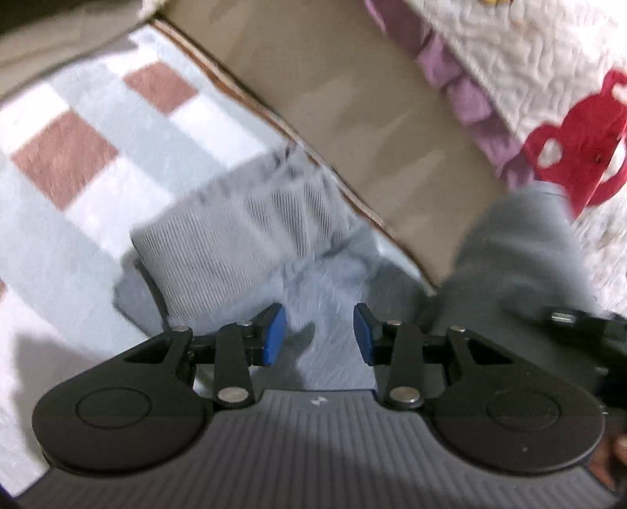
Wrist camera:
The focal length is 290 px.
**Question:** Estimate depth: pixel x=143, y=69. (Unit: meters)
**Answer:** Roughly 0.220 m.

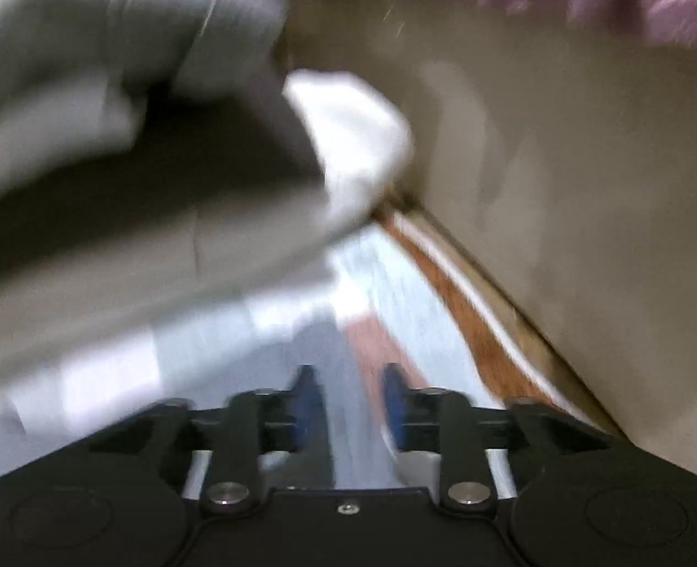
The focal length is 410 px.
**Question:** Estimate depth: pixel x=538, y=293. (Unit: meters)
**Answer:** Roughly 0.204 m.

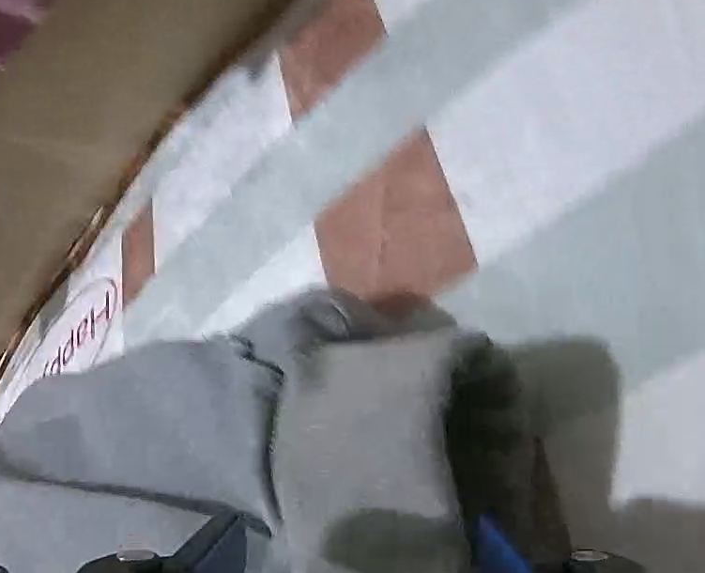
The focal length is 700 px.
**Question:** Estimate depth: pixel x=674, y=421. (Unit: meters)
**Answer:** Roughly 0.161 m.

